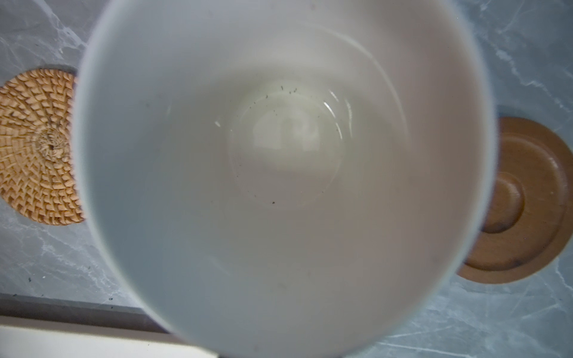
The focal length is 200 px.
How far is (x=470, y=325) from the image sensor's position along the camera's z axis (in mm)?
158

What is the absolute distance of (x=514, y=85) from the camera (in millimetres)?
141

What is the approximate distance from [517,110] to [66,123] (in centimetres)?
32.5

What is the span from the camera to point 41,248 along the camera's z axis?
161 millimetres

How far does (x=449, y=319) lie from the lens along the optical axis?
158 mm

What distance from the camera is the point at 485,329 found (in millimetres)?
158

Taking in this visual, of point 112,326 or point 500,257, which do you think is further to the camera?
point 112,326

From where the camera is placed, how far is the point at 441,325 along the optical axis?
0.520 ft

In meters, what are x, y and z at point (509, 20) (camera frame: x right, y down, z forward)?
(0.158, -0.098, 0.138)

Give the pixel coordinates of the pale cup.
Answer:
[279, 169]

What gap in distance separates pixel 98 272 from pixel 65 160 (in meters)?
0.085

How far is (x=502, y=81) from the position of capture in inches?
5.55

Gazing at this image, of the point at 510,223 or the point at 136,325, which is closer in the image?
the point at 510,223

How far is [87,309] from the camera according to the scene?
165 mm

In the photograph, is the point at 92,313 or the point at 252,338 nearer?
the point at 252,338

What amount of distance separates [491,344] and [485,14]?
0.756ft

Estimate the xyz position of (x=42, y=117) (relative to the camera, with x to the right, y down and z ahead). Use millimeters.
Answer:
(-173, -38, 146)

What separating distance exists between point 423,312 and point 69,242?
28.5 centimetres
